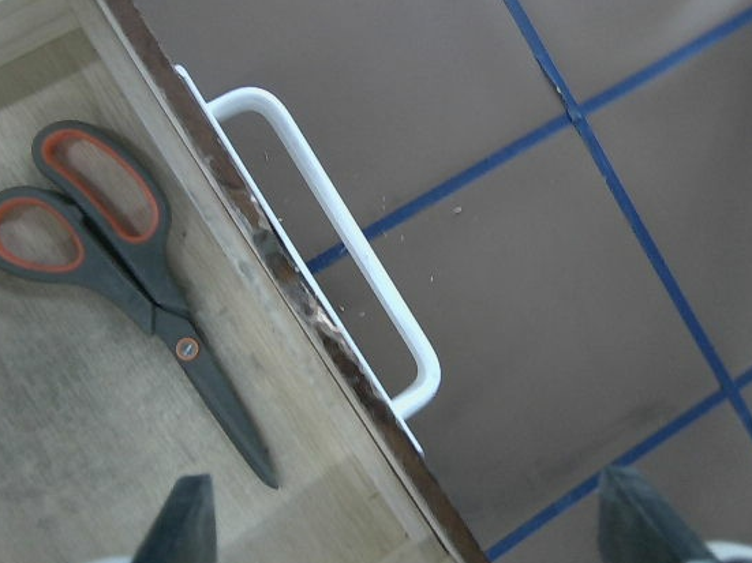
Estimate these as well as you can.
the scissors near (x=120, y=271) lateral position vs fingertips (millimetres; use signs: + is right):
-120
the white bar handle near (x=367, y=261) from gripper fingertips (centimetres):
14
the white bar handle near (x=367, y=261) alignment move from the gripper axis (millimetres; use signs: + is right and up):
[-7, 43]
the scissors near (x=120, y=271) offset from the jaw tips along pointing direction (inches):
5
